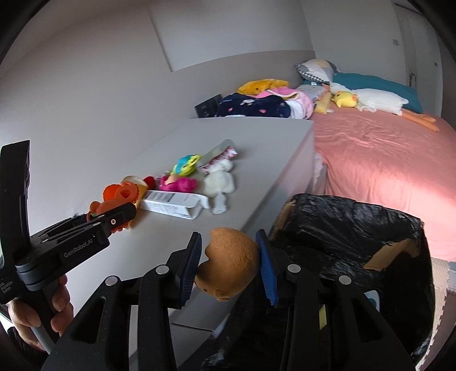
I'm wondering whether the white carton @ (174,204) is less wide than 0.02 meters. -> No
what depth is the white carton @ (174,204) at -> The camera is 24 centimeters from the white carton @ (174,204).
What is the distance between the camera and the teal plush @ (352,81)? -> Roughly 110 centimeters from the viewpoint.
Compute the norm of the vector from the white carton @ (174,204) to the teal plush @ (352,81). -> I get 185 centimeters.
